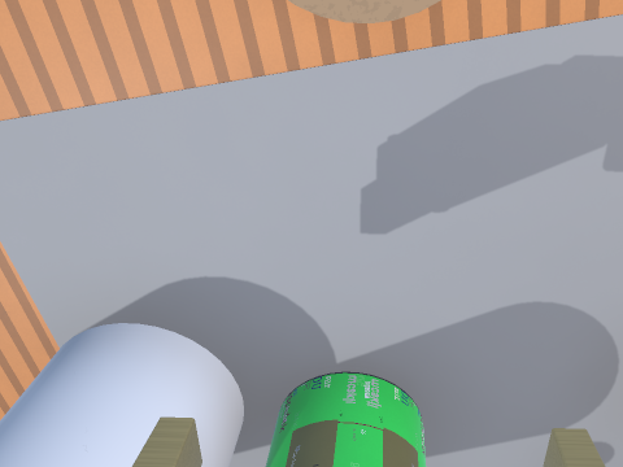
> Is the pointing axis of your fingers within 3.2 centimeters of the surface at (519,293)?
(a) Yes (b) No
b
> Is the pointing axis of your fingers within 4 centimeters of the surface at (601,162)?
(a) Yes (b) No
b
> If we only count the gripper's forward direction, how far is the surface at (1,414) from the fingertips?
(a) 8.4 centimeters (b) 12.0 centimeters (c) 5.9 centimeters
a
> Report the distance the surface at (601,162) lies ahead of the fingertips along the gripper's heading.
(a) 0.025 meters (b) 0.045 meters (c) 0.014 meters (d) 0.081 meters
d
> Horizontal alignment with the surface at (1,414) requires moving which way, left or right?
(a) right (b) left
b
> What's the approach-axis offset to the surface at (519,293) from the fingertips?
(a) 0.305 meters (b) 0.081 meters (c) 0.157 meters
b
